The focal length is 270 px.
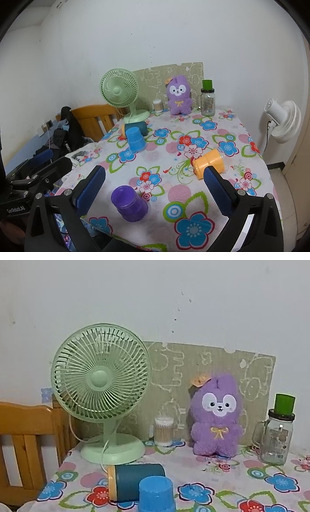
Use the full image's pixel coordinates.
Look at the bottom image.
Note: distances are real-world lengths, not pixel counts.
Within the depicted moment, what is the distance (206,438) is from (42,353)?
1.800ft

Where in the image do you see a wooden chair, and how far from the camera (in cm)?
(1, 445), 80.7 cm

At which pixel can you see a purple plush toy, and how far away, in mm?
[216, 414], 680 mm

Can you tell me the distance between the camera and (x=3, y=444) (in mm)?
805

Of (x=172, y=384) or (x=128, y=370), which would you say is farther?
(x=172, y=384)

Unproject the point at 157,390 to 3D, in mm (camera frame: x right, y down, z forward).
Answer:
(9, 13, 778)

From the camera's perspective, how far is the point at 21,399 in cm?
79.4

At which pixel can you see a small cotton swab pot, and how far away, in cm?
(163,431), 74.6 cm

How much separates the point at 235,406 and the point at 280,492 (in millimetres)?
265

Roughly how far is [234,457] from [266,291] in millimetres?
496

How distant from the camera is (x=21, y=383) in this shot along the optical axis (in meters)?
0.786

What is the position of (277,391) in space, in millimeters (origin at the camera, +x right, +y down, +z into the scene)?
(365, 6, 758)

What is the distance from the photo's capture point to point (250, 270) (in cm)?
70.6

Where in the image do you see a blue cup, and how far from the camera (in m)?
[156,505], 0.371 m

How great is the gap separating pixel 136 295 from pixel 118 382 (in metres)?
0.305

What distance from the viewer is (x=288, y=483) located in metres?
0.541

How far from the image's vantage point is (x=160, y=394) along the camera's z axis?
77.9 centimetres

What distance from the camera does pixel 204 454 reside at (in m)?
0.687

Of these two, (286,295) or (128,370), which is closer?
(128,370)

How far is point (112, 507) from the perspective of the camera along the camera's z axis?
1.488 ft

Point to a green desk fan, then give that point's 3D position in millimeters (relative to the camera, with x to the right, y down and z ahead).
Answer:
(102, 387), at (-110, 1, 556)

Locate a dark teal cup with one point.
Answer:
(133, 480)

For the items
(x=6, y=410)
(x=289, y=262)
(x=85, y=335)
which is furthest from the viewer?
(x=6, y=410)
